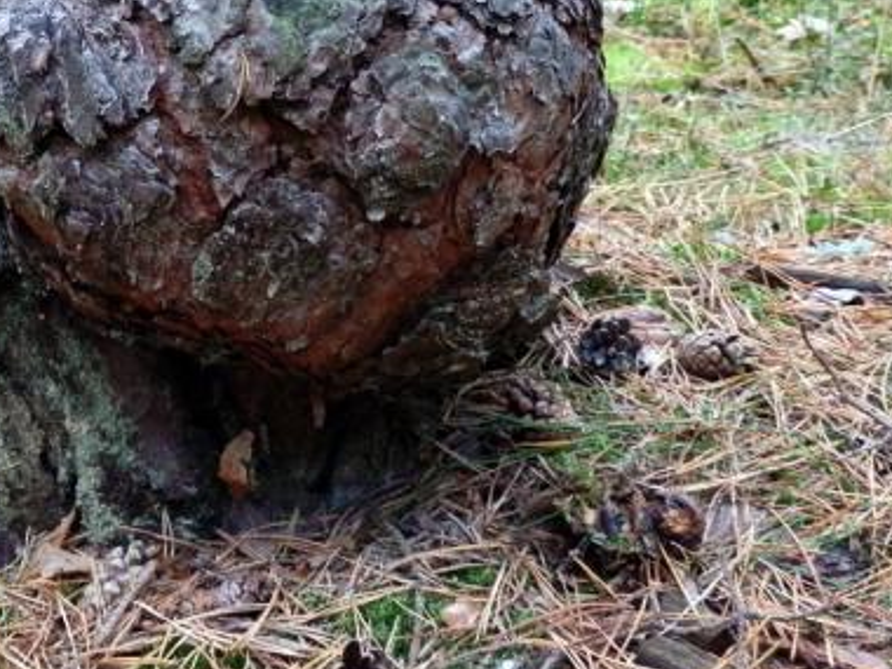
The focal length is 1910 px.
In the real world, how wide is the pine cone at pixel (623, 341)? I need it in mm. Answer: 31 mm
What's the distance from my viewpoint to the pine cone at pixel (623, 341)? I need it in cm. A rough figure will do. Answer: 91 cm
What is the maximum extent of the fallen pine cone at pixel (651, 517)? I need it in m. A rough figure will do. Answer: 0.04 m
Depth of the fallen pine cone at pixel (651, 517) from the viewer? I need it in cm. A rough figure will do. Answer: 76 cm
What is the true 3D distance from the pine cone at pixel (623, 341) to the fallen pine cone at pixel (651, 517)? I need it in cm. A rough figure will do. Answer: 16 cm
